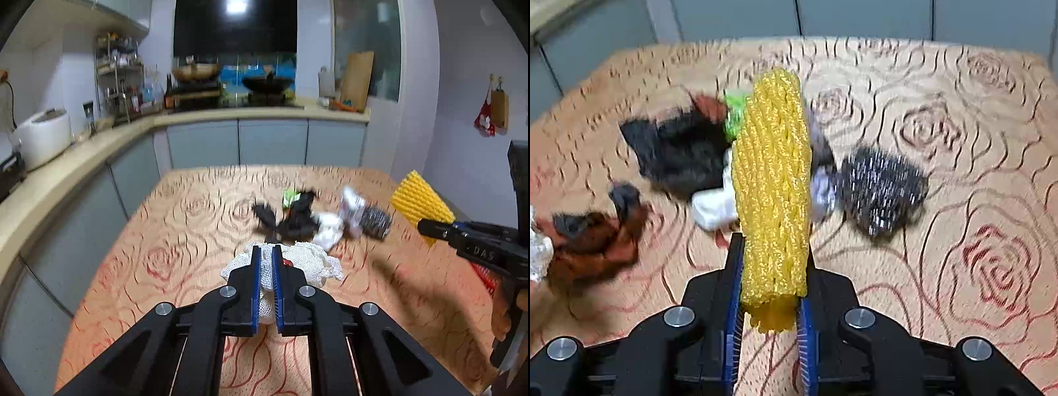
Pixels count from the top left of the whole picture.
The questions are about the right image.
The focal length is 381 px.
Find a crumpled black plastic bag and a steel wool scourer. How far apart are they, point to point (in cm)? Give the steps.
Crumpled black plastic bag: pixel (681, 150), depth ≈ 27.2 cm
Steel wool scourer: pixel (881, 190), depth ≈ 22.0 cm
Offset in the image plane ≈ 13.4 cm
Depth offset = 27.2 - 22.0 = 5.2 cm
Distance = sqrt(offset in the image plane^2 + depth offset^2) = sqrt(13.4^2 + 5.2^2) = 14.4 cm
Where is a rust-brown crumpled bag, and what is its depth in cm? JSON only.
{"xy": [594, 242], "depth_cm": 23.4}
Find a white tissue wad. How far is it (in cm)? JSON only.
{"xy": [714, 209], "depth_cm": 25.0}
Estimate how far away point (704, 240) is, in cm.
25.9
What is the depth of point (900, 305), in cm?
19.6
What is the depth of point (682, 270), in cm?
24.1
